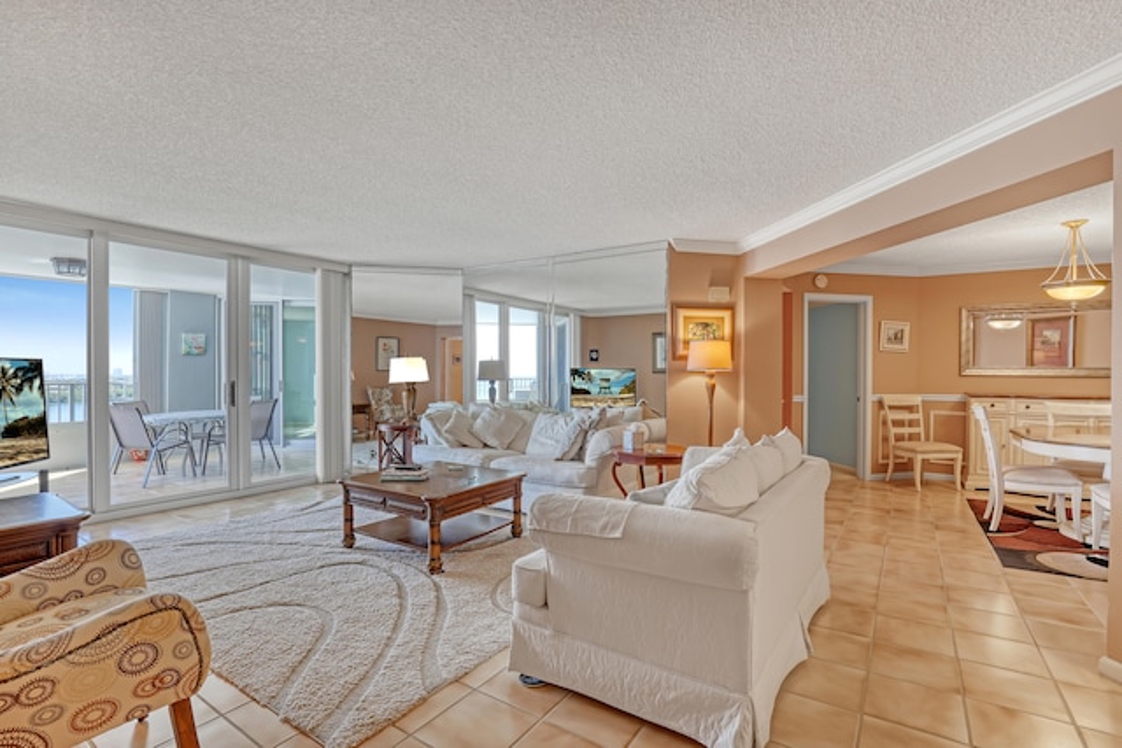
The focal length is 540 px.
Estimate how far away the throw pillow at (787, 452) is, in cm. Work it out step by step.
Edge pixels: (779, 430), (798, 467)
Physical size ~ 19.7 cm
Size in pixels = sqrt((798 - 779)**2 + (467 - 430)**2) = 42 px
Distance from the camera = focal length * physical size / size in pixels = 540 * 19.7 / 42 = 253.3 cm
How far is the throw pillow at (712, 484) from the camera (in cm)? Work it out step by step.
Edge pixels: (667, 495), (759, 495)
Physical size ~ 32.4 cm
Size in pixels = 759 - 667 = 92 px
Distance from the camera = focal length * physical size / size in pixels = 540 * 32.4 / 92 = 190.2 cm
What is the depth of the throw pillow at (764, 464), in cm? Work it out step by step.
Edge pixels: (760, 440), (770, 487)
Physical size ~ 19.9 cm
Size in pixels = sqrt((770 - 760)**2 + (487 - 440)**2) = 48 px
Distance from the camera = focal length * physical size / size in pixels = 540 * 19.9 / 48 = 223.9 cm
